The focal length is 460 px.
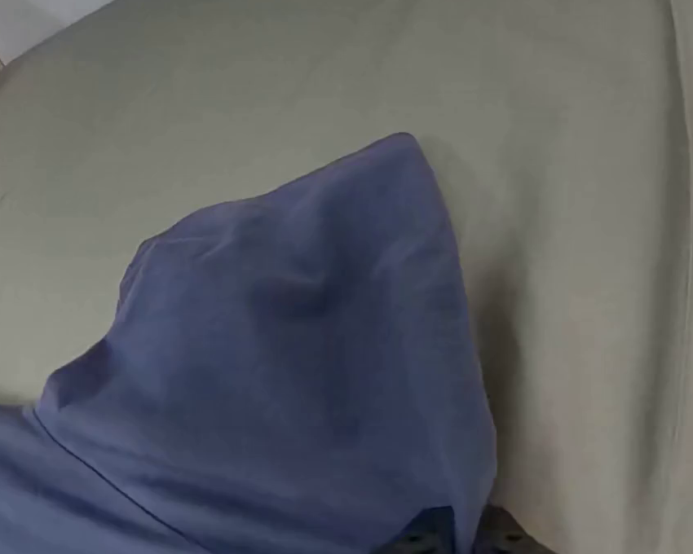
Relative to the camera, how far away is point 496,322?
0.489 ft

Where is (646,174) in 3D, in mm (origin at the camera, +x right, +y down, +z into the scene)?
(125, -48, 166)

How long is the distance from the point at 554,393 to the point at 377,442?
5.8 cm

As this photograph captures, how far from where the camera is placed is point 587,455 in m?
0.115

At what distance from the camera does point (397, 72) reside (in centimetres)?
25.4

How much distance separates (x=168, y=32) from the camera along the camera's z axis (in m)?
0.424

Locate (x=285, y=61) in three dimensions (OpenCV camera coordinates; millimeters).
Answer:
(-47, -146, 298)

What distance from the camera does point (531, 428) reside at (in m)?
0.126

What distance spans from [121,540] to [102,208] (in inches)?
7.48

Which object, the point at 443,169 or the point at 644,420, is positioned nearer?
the point at 644,420

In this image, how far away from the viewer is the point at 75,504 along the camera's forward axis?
158mm

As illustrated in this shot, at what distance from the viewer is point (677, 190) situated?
158 millimetres

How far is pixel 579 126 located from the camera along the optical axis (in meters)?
0.192

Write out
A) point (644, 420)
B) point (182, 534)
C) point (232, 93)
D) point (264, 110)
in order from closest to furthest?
point (644, 420) → point (182, 534) → point (264, 110) → point (232, 93)

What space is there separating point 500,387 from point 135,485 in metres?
0.137

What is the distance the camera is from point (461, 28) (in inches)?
10.65

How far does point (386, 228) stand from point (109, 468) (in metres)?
0.144

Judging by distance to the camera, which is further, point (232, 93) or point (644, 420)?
point (232, 93)

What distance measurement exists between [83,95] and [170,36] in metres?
0.102

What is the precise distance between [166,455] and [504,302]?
130mm

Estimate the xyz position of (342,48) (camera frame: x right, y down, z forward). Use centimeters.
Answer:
(-0.9, -15.1, 28.8)

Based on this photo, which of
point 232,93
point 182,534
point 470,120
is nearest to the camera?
point 182,534

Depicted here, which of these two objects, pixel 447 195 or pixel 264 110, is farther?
pixel 264 110
